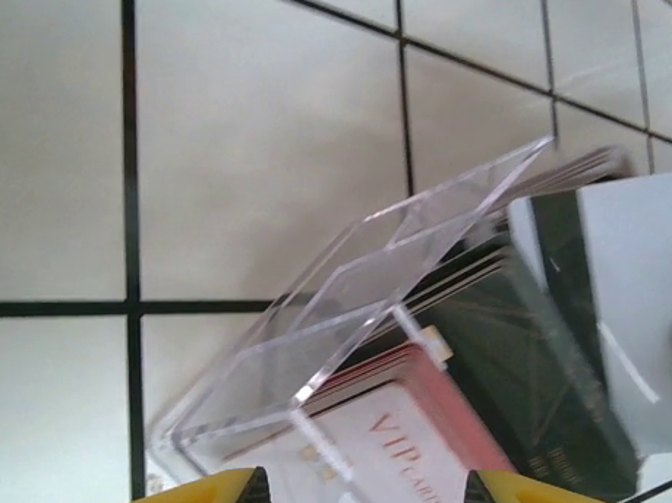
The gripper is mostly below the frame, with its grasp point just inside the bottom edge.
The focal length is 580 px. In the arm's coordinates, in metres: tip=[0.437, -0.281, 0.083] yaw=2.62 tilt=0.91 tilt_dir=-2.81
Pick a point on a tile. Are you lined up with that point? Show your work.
Tile: pixel (271, 142)
Spot straight below the gripper: (184, 455)
Offset right in the image ≈ 0.022 m
Offset up in the image ≈ 0.091 m
Image right, in the arm's axes = (cos(yaw), sin(yaw)) = (cos(2.62), sin(2.62)) = (-0.867, 0.498)
Image up, in the arm's axes = (-sin(yaw), cos(yaw)) = (-0.498, -0.867)
Move = offset right · image right + offset up · image up = 0.022 · (-0.867, 0.498) + 0.091 · (-0.498, -0.867) = (-0.064, -0.068) m
Target = tip + move = (0.437, -0.281) + (-0.064, -0.068) = (0.373, -0.349) m
Length of the move = √((-0.064)² + (-0.068)²) = 0.093 m
Lined up (within 0.02 m)? 0.093 ≥ 0.02, so no
